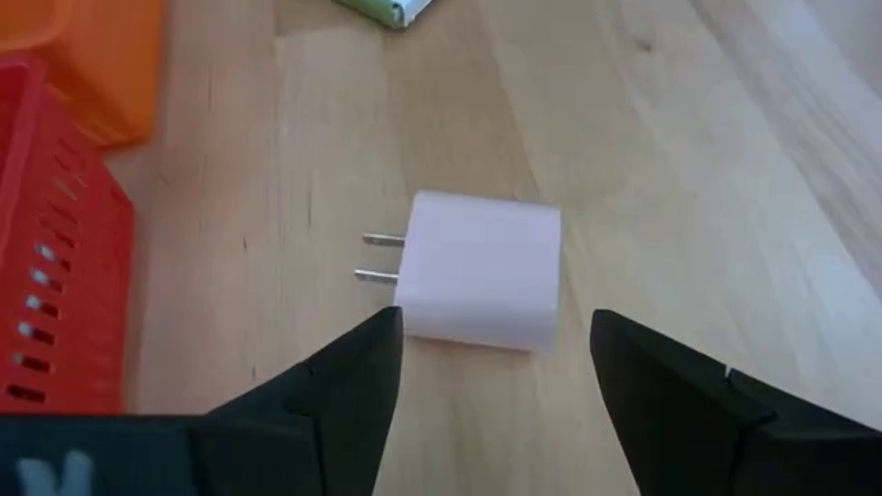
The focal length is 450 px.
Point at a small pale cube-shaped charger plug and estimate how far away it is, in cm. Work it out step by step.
Position in the image: (474, 270)
Endpoints: (451, 341), (468, 196)
Apparent size = √((468 - 451)² + (341 - 196)²) = 146 px
Real size ≈ 4.2 cm
Distance = focal length × real size / apparent size = 450 × 4.2 / 146 = 12.9 cm
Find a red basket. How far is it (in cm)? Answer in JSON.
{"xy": [57, 262], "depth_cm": 11.1}
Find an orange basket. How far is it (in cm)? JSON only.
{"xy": [83, 69], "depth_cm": 13.4}
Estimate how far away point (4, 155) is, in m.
0.132
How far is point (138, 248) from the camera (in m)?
0.155
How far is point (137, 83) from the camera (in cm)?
16.8
